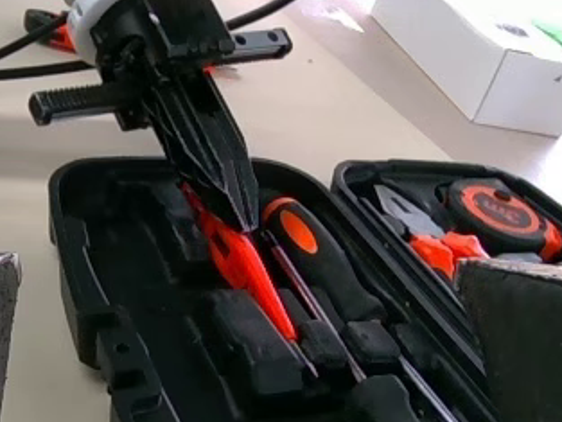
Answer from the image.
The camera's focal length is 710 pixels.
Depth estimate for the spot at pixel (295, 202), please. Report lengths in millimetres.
Its depth is about 343mm.
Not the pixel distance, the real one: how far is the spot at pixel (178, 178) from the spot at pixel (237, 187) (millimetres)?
Around 32mm, point to point.
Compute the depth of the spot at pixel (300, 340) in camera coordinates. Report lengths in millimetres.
I'd estimate 271mm.
